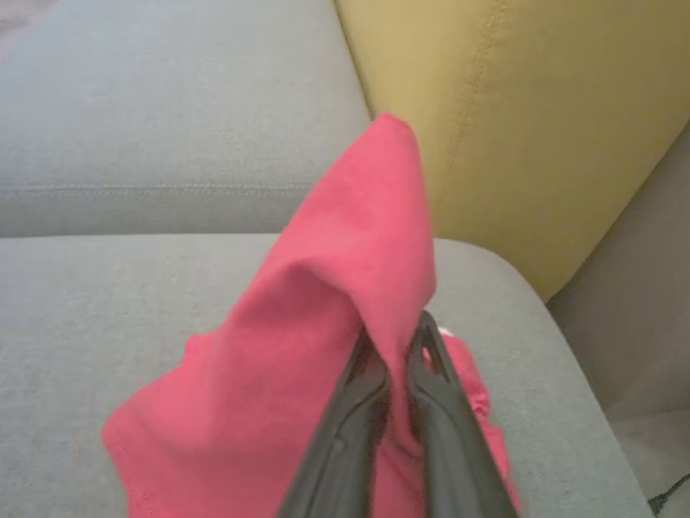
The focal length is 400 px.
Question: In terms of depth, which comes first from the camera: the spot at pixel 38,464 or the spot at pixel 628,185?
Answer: The spot at pixel 38,464.

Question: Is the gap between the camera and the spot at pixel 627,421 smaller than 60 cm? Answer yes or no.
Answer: No.

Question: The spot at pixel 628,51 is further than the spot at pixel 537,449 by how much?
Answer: 10.8 cm.

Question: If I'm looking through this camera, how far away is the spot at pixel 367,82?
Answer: 76.6 cm.

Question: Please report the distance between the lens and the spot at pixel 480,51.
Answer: 38.1 cm.

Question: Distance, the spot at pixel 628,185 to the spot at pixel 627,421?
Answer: 53.8 cm.

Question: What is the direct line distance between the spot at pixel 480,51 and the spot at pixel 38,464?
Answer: 45.0 cm.

